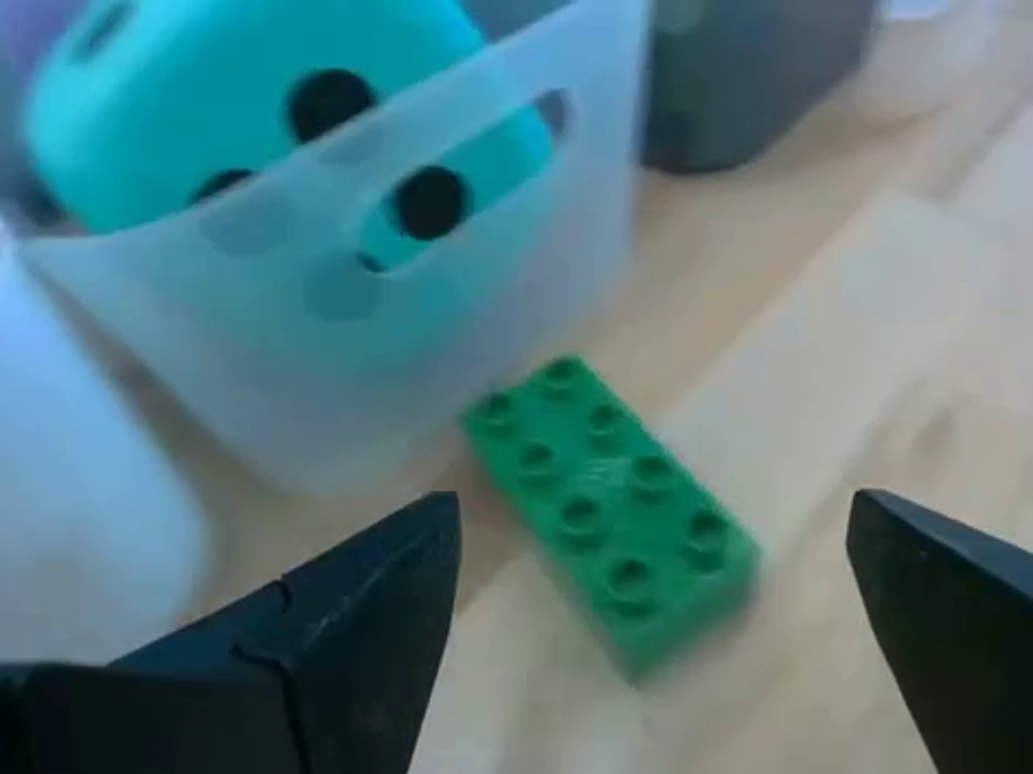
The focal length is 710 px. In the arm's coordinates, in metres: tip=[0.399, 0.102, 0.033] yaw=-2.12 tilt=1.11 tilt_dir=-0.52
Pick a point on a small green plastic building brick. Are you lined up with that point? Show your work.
Small green plastic building brick: pixel (613, 511)
Going straight down, the gripper lands at: (668, 582)
Error right in the image ≈ -0.009 m
Error up in the image ≈ 0.014 m
Image right, in the arm's axes = (cos(yaw), sin(yaw)) = (cos(-2.12), sin(-2.12)) = (-0.522, -0.853)
Image up, in the arm's axes = (-sin(yaw), cos(yaw)) = (0.853, -0.522)
Move = error right × image right + error up × image up = -0.009 × (-0.522, -0.853) + 0.014 × (0.853, -0.522) = (0.017, 0.000) m
Target = tip + move = (0.399, 0.102) + (0.017, 0.000) = (0.416, 0.102) m
Length of the move = √(0.017² + 0.000²) = 0.017 m
Lined up (within 0.02 m)? 0.017 < 0.02, so yes
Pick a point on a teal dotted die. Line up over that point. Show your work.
Teal dotted die: pixel (270, 110)
Going straight down, the gripper lands at: (668, 582)
Error right in the image ≈ -0.063 m
Error up in the image ≈ 0.057 m
Image right, in the arm's axes = (cos(yaw), sin(yaw)) = (cos(-2.12), sin(-2.12)) = (-0.522, -0.853)
Image up, in the arm's axes = (-sin(yaw), cos(yaw)) = (0.853, -0.522)
Move = error right × image right + error up × image up = -0.063 × (-0.522, -0.853) + 0.057 × (0.853, -0.522) = (0.082, 0.024) m
Target = tip + move = (0.399, 0.102) + (0.082, 0.024) = (0.481, 0.126) m
Length of the move = √(0.082² + 0.024²) = 0.085 m
Lined up before moving (within 0.02 m)? 0.085 ≥ 0.02, so no
